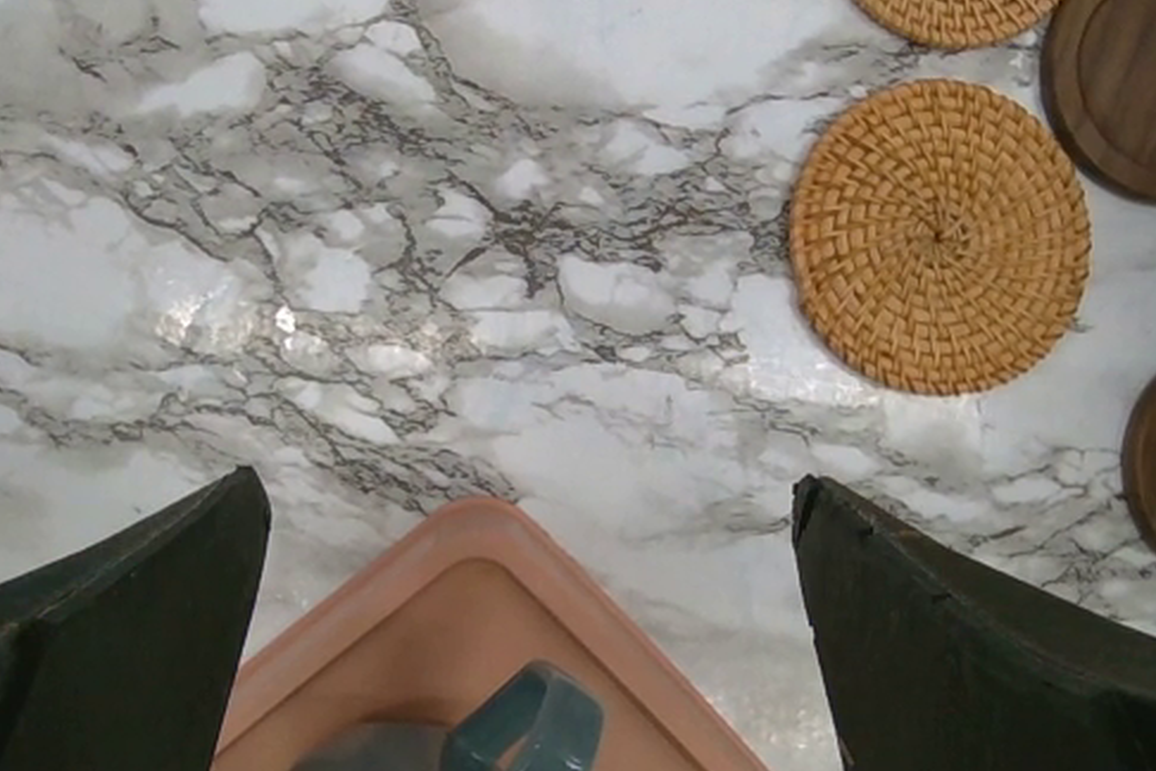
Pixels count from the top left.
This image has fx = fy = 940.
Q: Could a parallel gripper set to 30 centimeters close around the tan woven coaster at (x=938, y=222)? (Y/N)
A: Y.
